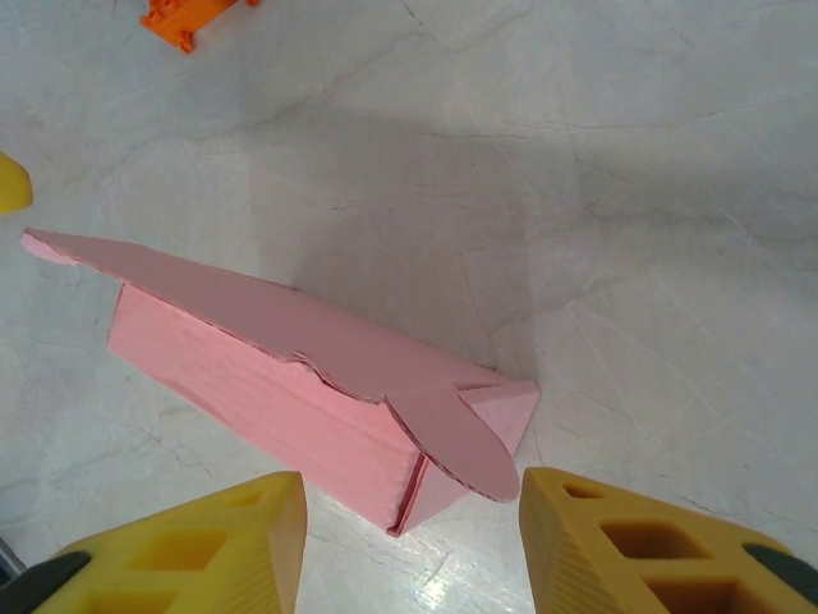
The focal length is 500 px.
Is the pale pink die-cut card box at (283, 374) beyond where the jaws end up after a 10 cm advance along their pointing direction?
No
Which direction and how far sideways to align the fingertips with the pale pink die-cut card box?
Left: 3.9 cm
